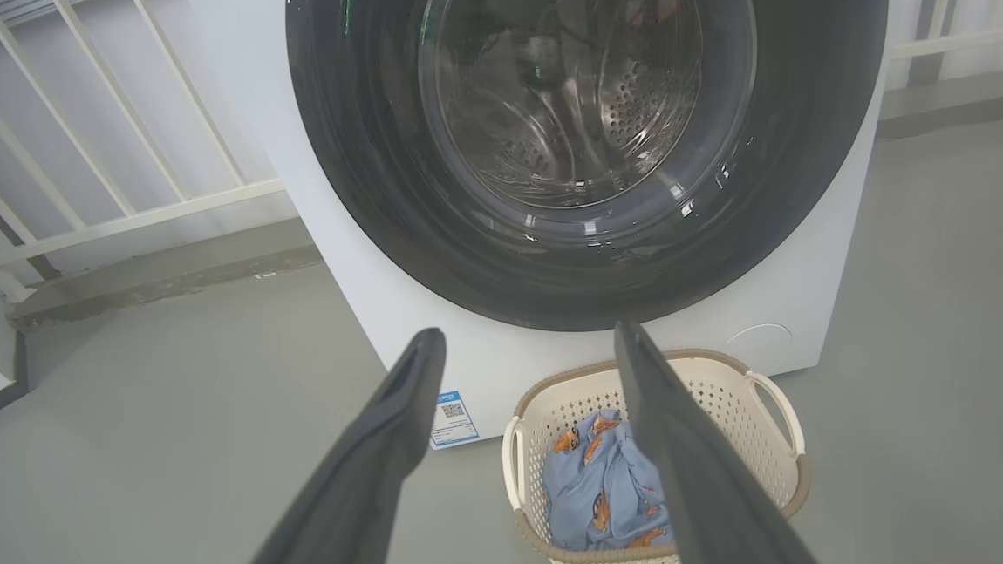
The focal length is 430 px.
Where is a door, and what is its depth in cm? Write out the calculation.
Position in the image: (358, 181)
Edges: (311, 142), (852, 142)
Size in the image = 852 - 311 = 541 px
True size ≈ 46.2 cm
Distance = focal length × true size / size in the image = 430 × 46.2 / 541 = 36.7 cm
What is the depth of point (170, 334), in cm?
103.3
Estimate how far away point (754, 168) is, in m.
0.404
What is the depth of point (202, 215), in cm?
121.9
